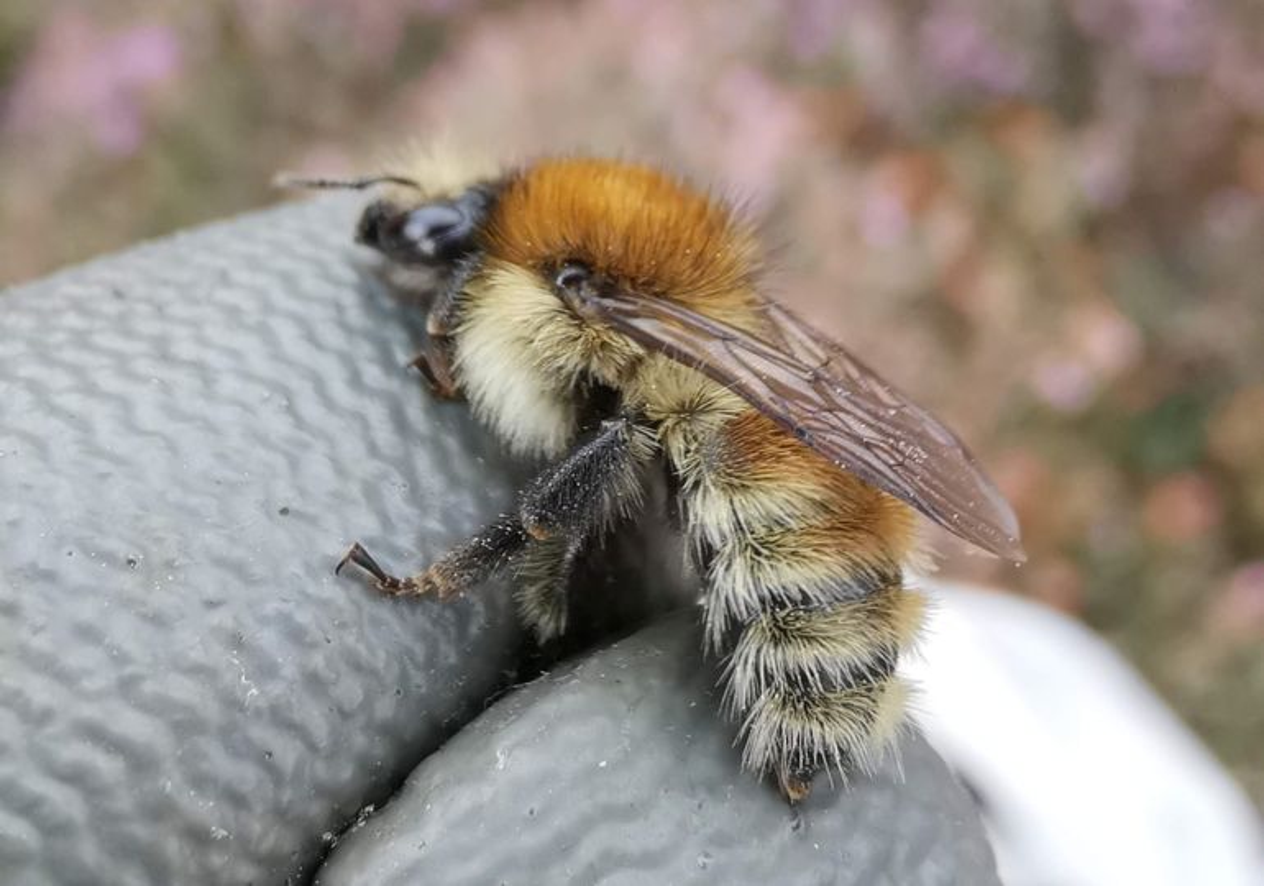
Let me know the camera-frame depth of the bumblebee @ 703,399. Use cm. That's 4.3 centimeters.
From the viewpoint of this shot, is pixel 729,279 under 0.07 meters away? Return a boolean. true
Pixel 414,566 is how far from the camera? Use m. About 0.039 meters.
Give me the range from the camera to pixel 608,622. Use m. That's 0.044 meters.
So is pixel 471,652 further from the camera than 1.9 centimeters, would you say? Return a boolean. true
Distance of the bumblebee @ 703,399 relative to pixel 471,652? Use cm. Close to 0.8 centimeters.
